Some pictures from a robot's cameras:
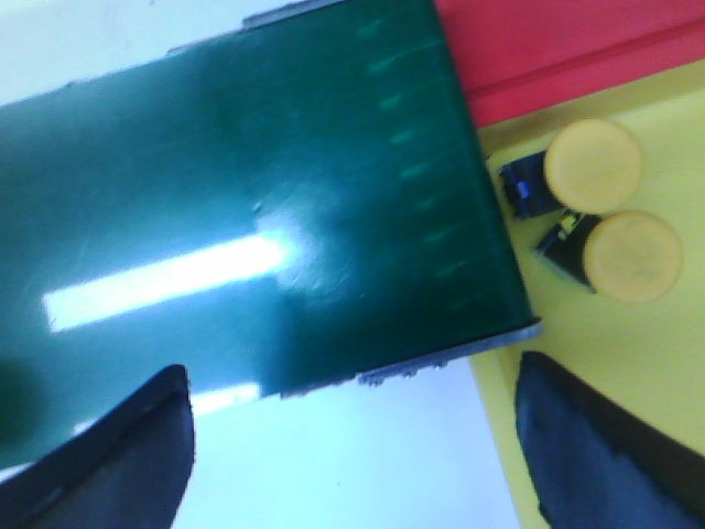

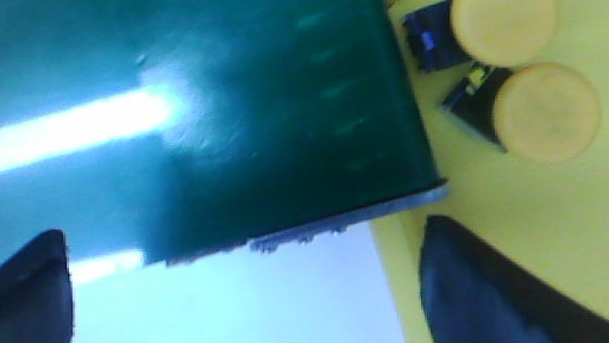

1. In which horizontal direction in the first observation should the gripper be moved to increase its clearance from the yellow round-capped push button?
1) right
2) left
2
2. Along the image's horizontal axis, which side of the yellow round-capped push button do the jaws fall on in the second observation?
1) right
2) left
2
